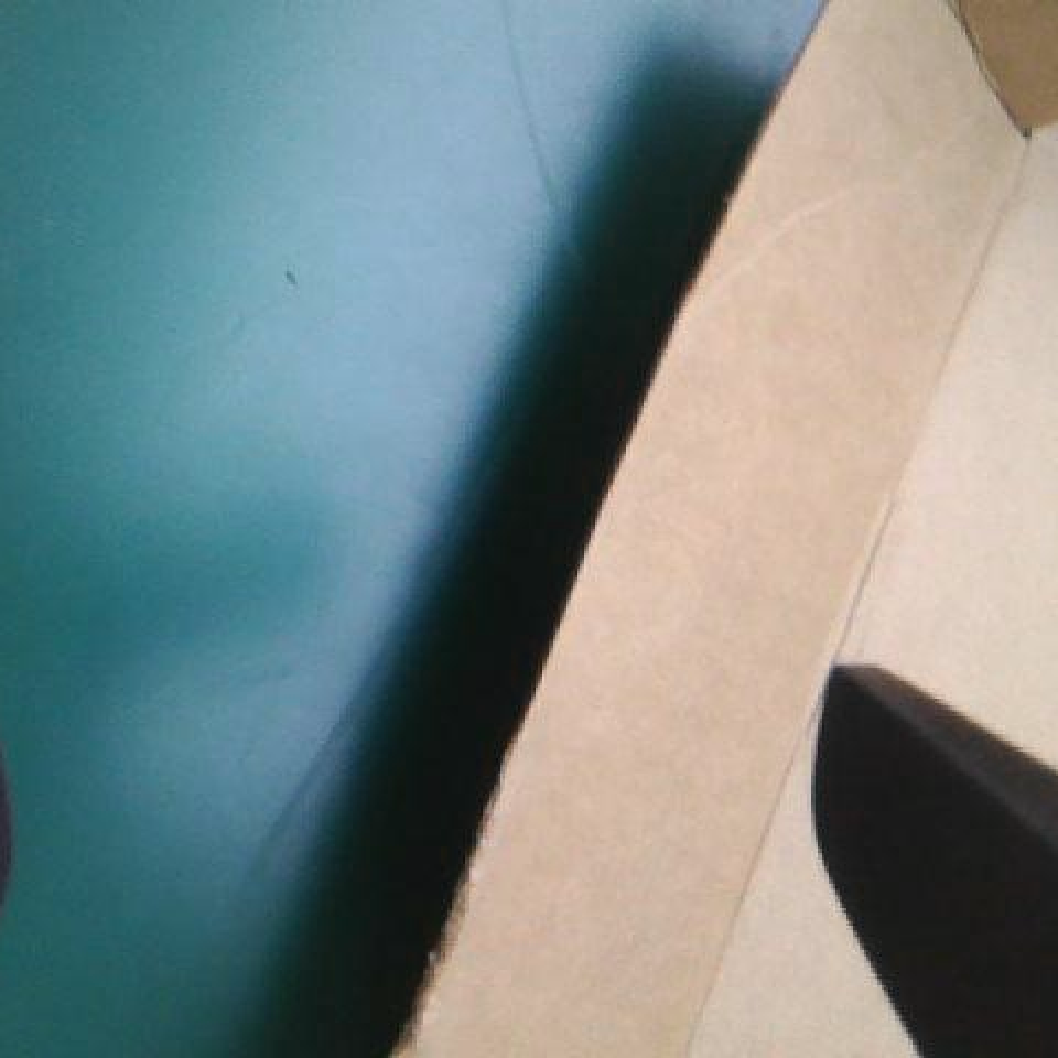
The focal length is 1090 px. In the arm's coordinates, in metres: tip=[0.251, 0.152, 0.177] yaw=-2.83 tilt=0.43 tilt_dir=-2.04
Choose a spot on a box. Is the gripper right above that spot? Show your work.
Box: at (882, 538)
Spot straight below the gripper: (244, 604)
Gap right in the picture ≈ 0.161 m
Gap up in the picture ≈ 0.003 m
Picture right, in the arm's axes = (cos(yaw), sin(yaw)) = (cos(-2.83), sin(-2.83)) = (-0.952, -0.307)
Picture up, in the arm's axes = (-sin(yaw), cos(yaw)) = (0.307, -0.952)
Move = gap right × picture right + gap up × picture up = 0.161 × (-0.952, -0.307) + 0.003 × (0.307, -0.952) = (-0.152, -0.052) m
Target = tip + move = (0.251, 0.152) + (-0.152, -0.052) = (0.099, 0.100) m
Distance to move = √((-0.152)² + (-0.052)²) = 0.161 m
Lined up (within 0.02 m)? 0.161 ≥ 0.02, so no
